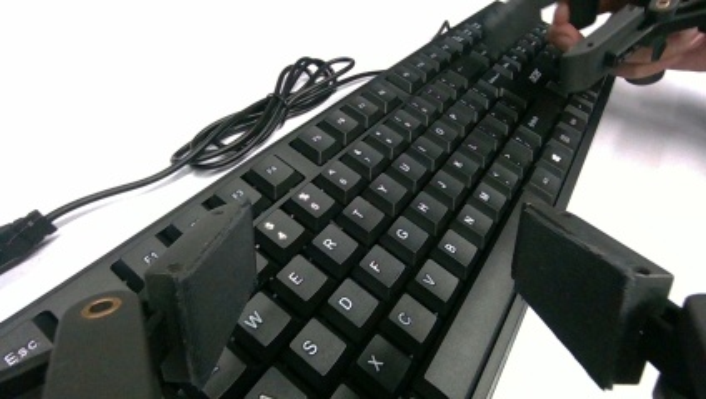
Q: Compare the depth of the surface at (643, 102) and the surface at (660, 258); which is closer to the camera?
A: surface at (660, 258)
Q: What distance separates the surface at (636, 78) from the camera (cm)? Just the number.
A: 26.8
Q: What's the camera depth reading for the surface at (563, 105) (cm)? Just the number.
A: 25.1
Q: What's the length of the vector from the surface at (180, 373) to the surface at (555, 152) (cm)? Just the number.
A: 21.2
